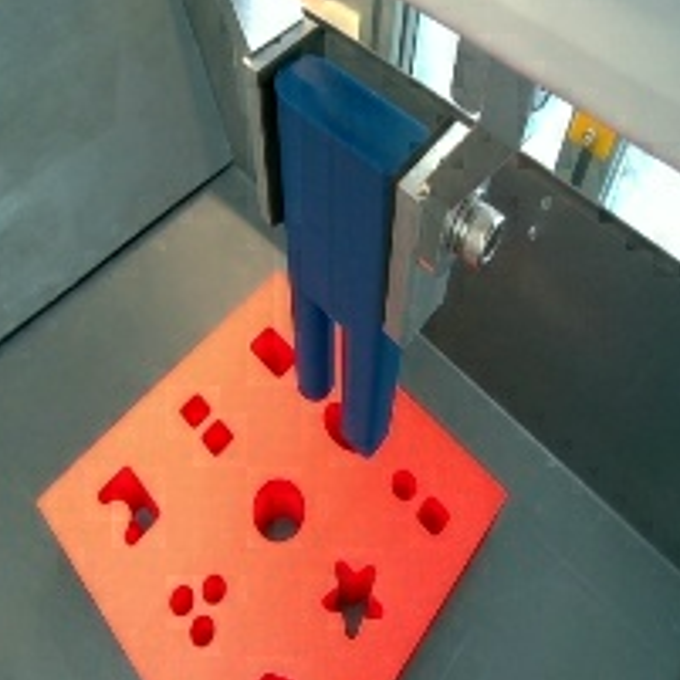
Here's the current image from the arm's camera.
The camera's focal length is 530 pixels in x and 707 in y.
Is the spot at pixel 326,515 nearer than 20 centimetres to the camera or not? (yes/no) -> no
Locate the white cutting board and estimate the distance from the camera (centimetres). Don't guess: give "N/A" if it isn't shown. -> N/A
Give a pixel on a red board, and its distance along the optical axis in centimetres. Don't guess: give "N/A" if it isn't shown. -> 137,485, 37.0 centimetres
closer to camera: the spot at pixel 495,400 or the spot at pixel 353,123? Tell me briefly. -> Looks like the spot at pixel 353,123.
